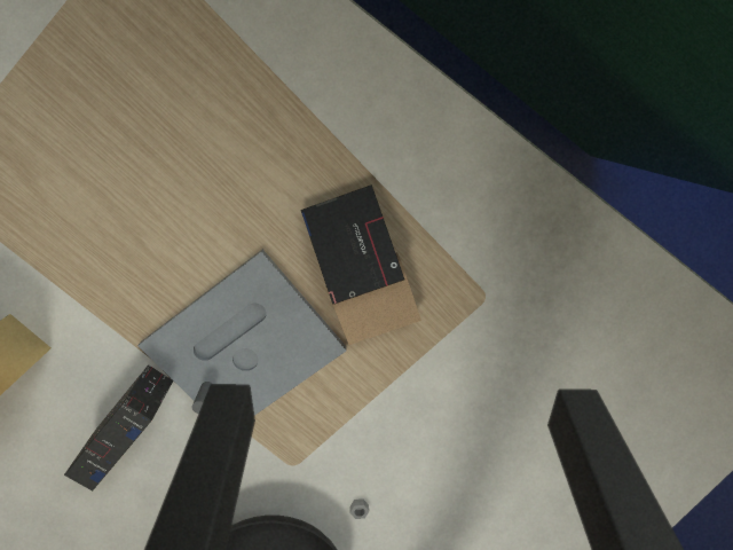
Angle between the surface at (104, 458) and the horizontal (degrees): 0
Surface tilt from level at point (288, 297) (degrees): 0
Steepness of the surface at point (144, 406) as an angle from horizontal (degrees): 90
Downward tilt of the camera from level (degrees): 71
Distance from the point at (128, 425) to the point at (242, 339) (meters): 0.127
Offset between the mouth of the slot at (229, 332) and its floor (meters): 0.006
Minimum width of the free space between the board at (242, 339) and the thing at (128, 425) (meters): 0.005
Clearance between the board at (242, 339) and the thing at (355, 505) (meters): 0.162
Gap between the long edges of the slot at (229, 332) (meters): 0.022
